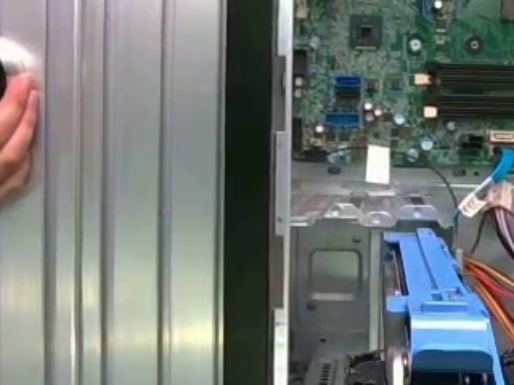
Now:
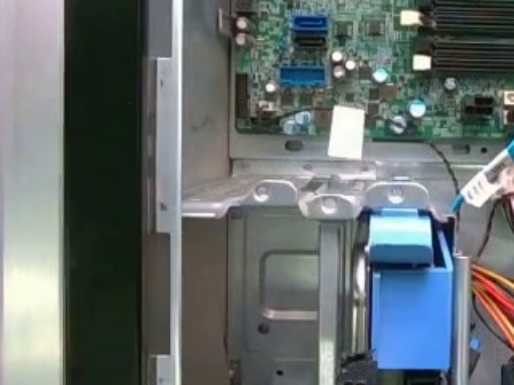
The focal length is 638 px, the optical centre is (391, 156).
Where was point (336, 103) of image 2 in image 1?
[367, 140]
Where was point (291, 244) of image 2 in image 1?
[331, 243]
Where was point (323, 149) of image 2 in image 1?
[357, 174]
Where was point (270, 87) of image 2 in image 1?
[319, 128]
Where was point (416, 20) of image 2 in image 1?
[426, 80]
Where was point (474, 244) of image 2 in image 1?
[469, 243]
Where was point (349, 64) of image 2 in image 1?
[376, 112]
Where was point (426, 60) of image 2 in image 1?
[433, 110]
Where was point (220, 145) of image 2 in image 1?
hidden
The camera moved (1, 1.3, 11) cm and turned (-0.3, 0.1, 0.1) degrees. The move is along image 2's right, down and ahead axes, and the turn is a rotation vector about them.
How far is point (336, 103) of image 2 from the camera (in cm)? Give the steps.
Match in image 1: (367, 140)
Lens distortion: small
Corrected for the turn = (367, 140) rotated by (0.3, -0.1, -0.1) degrees = (366, 137)
Disparity in y = 137 - 103 = 34 px
Pixels from centre = 137 - 156 = -19 px
Depth = (focal length * move down - pixels from centre * move ahead) / disparity = (638 * 1.3 - (-19) * 11) / 34 = (829.4 - (-209)) / 34 = 1038.4 / 34 = 30.5 cm
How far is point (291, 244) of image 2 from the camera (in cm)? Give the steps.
Match in image 1: (331, 243)
Lens distortion: small
Corrected for the turn = (331, 243) rotated by (0.3, -0.1, -0.1) degrees = (330, 240)
Disparity in x = 330 - 291 = 39 px
Pixels from centre = 330 - 391 = -61 px
Depth = (focal length * move right - pixels from centre * move ahead) / disparity = (638 * 1 - (-61) * 11) / 39 = (638 - (-671)) / 39 = 1309 / 39 = 33.6 cm
